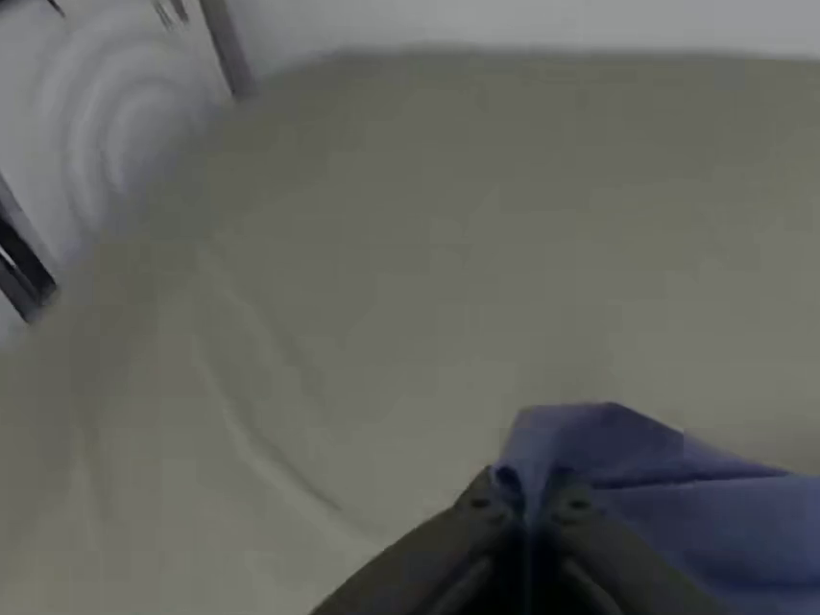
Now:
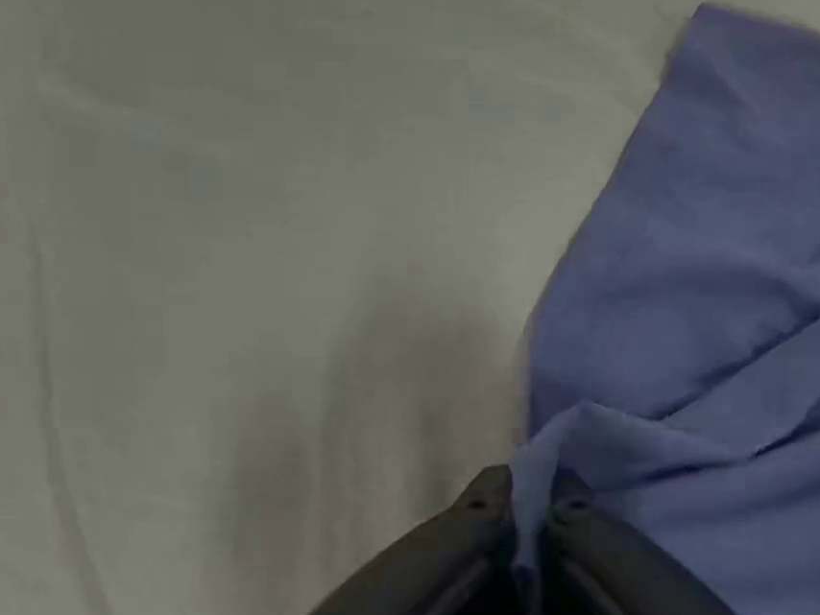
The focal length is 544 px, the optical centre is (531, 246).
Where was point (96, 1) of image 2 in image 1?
[273, 342]
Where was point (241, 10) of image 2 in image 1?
[414, 391]
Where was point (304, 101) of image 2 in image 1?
hidden
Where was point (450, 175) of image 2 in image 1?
hidden
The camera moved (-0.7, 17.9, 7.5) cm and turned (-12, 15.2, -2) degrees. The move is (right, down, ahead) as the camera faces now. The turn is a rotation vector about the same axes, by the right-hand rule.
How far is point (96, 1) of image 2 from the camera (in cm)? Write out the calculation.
In image 1: (273, 342)
Lens distortion: too large to triangulate
Estimated depth ≈ 30.5 cm
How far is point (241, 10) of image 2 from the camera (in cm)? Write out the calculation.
In image 1: (414, 391)
Lens distortion: too large to triangulate
Estimated depth ≈ 30.2 cm
